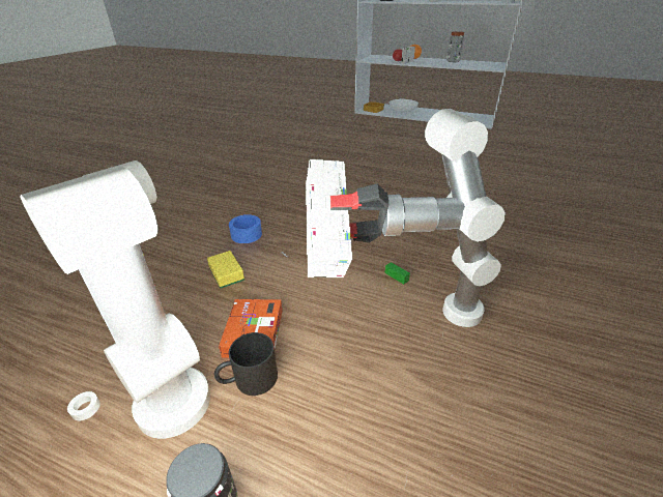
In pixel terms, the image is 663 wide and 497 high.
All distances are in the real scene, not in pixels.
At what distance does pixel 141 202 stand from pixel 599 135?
7.759 feet

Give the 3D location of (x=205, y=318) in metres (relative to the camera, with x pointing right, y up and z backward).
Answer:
(-0.321, -0.178, -0.962)

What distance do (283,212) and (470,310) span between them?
2.479 ft

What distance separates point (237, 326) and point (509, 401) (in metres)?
0.606

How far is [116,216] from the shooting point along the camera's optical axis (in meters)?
0.477

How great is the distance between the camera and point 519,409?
0.752 meters

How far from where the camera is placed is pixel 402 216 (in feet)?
2.098

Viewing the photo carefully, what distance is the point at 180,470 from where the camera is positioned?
1.809ft

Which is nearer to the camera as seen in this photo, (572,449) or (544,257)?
(572,449)

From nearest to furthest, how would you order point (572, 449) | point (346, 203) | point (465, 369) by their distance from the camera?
1. point (346, 203)
2. point (572, 449)
3. point (465, 369)

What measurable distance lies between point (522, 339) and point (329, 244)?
58.7cm

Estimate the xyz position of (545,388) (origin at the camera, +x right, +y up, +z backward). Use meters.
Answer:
(0.447, -0.294, -0.789)

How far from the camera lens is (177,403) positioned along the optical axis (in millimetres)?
711

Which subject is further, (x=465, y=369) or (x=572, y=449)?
(x=465, y=369)

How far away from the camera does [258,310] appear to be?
0.928 metres

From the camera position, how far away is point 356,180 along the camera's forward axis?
63.33 inches

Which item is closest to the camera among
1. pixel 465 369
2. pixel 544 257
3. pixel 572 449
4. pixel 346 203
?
pixel 346 203

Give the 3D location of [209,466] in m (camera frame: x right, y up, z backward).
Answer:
(-0.179, -0.321, -0.556)

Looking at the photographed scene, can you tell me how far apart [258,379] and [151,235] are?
0.372 meters

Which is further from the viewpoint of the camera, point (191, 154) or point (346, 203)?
point (191, 154)

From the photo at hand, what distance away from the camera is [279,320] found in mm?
932

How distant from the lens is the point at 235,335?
86.1cm

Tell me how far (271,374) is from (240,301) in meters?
0.240
